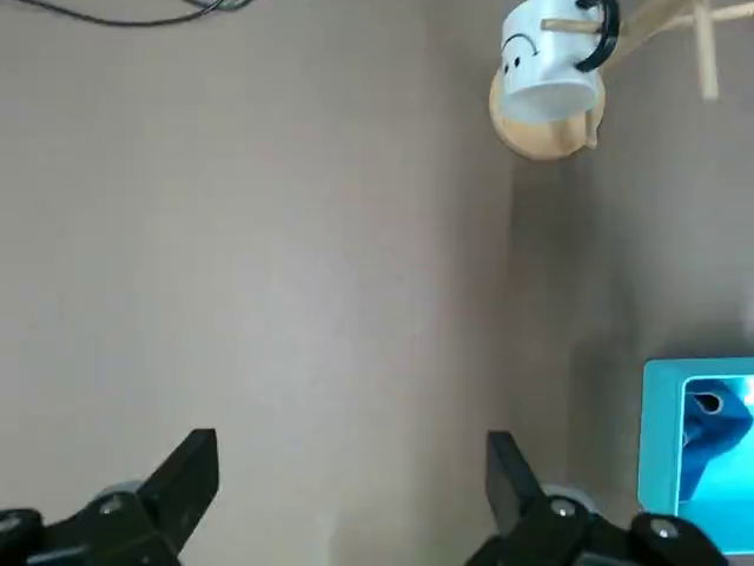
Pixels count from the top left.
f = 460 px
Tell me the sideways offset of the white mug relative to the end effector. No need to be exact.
Right: 15 cm
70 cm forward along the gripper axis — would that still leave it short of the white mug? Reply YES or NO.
NO
